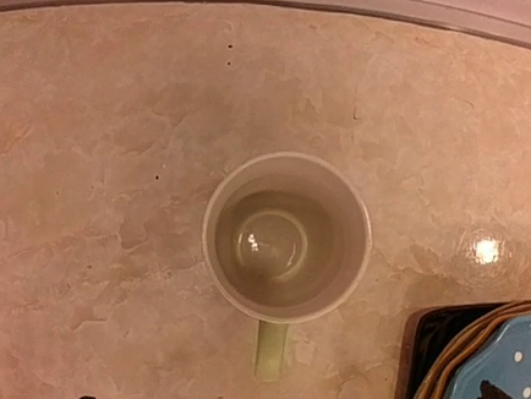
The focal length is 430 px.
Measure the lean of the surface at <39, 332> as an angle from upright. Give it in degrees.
90°.
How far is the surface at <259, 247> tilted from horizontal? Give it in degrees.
1°.
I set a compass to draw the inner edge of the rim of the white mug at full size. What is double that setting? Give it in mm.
75 mm.
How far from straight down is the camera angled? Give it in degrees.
10°.
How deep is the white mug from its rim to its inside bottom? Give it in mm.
101 mm.
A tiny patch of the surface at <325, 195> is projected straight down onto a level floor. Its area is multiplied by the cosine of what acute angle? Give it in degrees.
84°.
